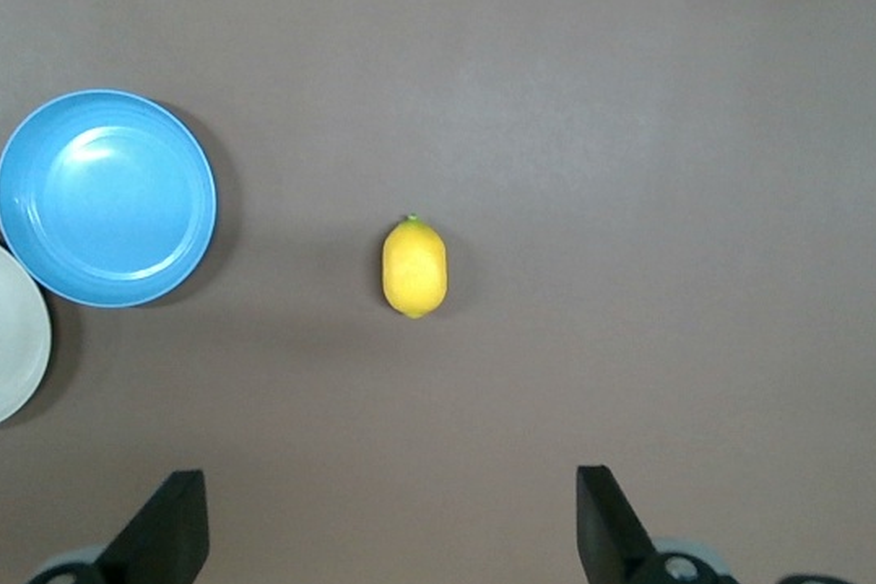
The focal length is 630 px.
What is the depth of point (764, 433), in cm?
63.3
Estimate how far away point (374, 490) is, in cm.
62.7
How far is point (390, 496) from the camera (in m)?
0.63
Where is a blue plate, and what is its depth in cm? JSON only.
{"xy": [108, 196], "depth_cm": 58.4}
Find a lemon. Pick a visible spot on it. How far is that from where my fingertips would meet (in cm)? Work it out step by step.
Where the fingertips would meet: at (392, 475), depth ≈ 16.4 cm
Lemon: at (416, 265), depth ≈ 54.4 cm
Ahead = object depth - fingertip depth = 54.4 - 16.4 = 38.0 cm
Right of the fingertips ≈ -0.4 cm
Down from the fingertips ≈ -4.3 cm
Distance = √(ahead² + right² + down²) = √(38.0² + (-0.4)² + (-4.3)²) = 38.2 cm
